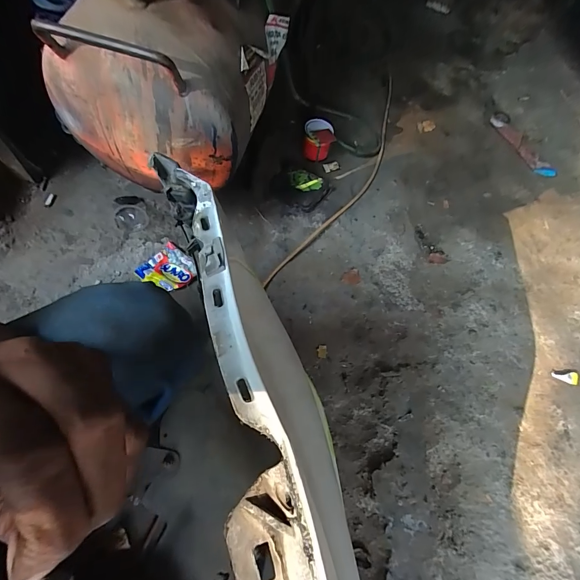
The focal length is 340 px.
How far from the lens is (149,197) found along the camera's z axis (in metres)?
0.790

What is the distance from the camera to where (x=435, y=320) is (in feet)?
2.395

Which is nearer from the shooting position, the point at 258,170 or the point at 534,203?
the point at 258,170

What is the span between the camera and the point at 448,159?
0.946 metres

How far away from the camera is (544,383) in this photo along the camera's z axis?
687mm

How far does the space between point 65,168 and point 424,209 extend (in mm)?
873

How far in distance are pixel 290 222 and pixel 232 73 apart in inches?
14.69

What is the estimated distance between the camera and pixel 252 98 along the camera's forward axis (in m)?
0.552

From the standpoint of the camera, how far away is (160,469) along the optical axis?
0.552 metres

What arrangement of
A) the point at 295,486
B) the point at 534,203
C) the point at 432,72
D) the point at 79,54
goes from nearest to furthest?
1. the point at 295,486
2. the point at 79,54
3. the point at 534,203
4. the point at 432,72

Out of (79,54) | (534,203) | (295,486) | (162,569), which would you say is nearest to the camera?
(295,486)

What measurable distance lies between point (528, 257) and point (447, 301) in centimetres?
25.6

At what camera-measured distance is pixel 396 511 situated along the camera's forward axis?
54.7 centimetres

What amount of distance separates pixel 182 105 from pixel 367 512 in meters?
0.685

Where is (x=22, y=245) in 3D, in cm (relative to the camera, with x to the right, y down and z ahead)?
(-55.7, -9.2, 69.8)

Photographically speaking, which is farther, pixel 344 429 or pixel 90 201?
pixel 90 201

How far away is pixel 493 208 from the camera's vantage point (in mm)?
887

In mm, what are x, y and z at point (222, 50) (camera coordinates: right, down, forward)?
(-94, -335, 483)

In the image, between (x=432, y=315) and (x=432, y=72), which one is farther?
(x=432, y=72)

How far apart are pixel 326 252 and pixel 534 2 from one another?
1361 millimetres

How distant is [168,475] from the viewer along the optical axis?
1.804 feet

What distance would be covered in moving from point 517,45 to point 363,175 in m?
0.901

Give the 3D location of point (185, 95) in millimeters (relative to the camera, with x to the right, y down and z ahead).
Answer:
(-134, -250, 441)
